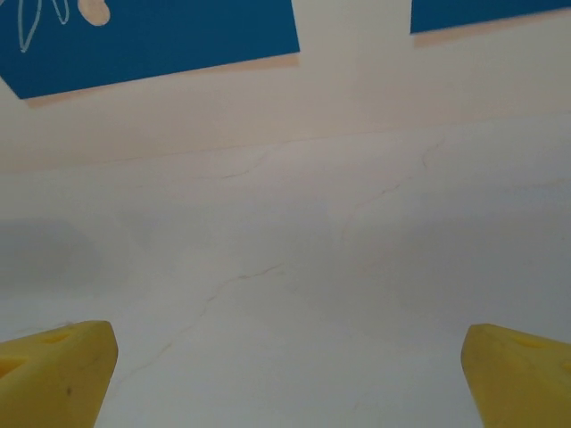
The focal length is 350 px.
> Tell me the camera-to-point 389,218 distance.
38.5 cm
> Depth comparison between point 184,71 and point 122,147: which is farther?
Point 122,147
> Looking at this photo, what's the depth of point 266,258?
38.4 cm
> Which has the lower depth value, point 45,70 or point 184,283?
Point 184,283
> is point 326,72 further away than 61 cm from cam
No
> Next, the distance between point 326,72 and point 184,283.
30.2 cm
